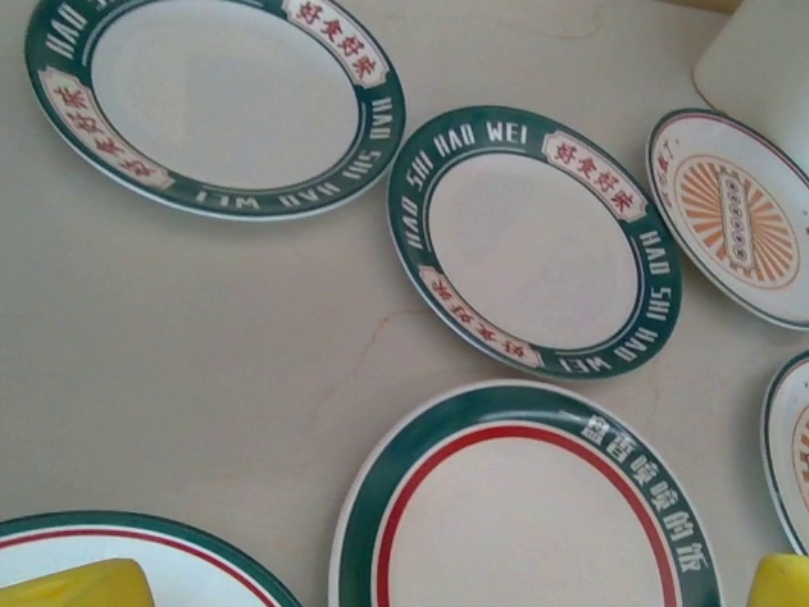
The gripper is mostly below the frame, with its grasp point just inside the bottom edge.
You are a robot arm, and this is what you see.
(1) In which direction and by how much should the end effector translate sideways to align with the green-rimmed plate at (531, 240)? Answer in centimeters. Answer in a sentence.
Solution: The side offset from the fingertips to the green-rimmed plate at (531, 240) works out to 5.0 cm right.
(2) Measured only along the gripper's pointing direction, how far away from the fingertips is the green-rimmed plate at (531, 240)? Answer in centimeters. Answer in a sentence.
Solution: The green-rimmed plate at (531, 240) lies ahead of the gripper tips, along the gripper axis, by 27.7 cm.
